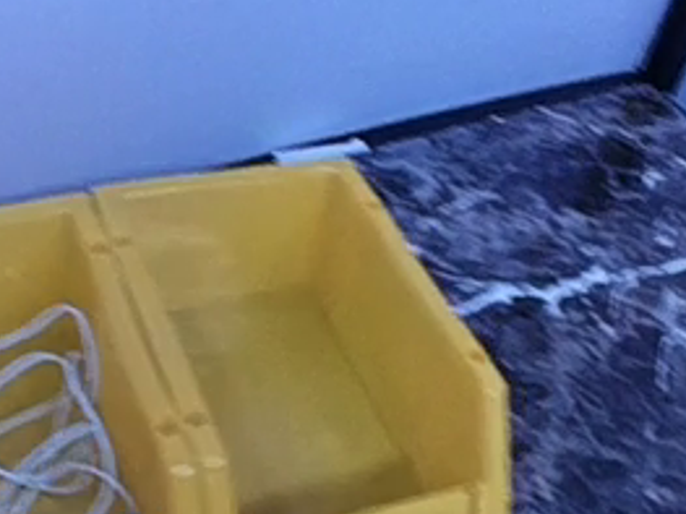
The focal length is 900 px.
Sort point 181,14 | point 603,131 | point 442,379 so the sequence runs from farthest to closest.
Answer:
point 603,131
point 181,14
point 442,379

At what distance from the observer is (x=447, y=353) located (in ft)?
1.127

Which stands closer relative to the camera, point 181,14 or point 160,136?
point 181,14

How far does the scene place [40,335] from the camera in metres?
0.375

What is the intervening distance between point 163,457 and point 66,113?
0.777 feet

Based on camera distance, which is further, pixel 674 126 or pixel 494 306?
pixel 674 126

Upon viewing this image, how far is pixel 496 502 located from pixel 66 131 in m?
0.287

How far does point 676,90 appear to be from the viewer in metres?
0.779

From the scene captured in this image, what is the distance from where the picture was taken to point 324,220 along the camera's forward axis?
418mm

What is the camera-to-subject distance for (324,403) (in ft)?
1.312

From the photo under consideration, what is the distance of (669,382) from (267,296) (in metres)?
0.222

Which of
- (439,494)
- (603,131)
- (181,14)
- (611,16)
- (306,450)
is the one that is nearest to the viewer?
(439,494)

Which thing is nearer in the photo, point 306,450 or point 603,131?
point 306,450

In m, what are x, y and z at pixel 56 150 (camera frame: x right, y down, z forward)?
(-0.151, -0.059, 0.457)

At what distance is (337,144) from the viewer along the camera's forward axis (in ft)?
1.891

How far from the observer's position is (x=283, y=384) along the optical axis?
0.403 m

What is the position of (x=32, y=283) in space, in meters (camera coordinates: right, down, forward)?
(-0.131, 0.009, 0.362)

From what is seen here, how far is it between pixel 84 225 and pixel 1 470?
0.103 m

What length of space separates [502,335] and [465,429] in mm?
131

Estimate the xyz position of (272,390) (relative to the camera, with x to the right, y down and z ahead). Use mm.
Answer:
(-32, 60, 398)

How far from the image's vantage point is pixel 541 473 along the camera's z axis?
0.402 meters

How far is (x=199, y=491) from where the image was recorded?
277mm

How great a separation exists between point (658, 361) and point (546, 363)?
7.3 cm
